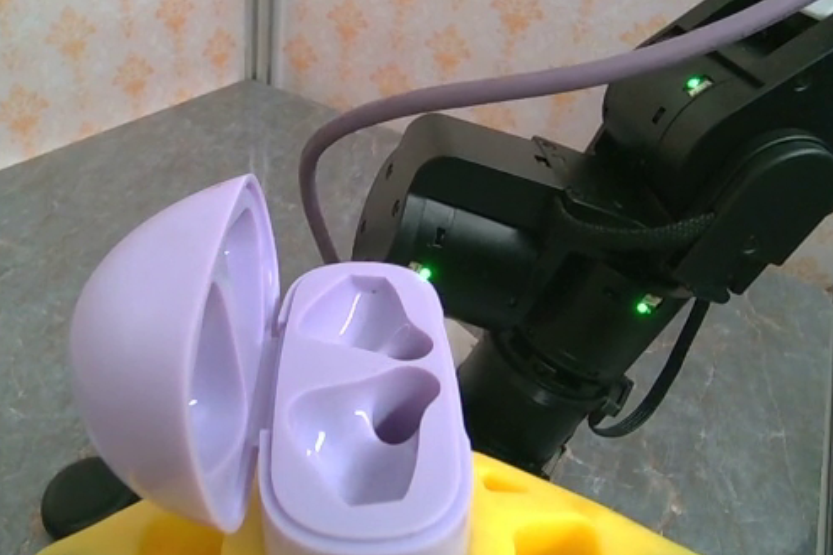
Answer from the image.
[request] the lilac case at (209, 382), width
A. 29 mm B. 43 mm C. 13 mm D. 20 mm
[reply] B.
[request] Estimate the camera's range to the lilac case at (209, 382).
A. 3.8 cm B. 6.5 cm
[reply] B.
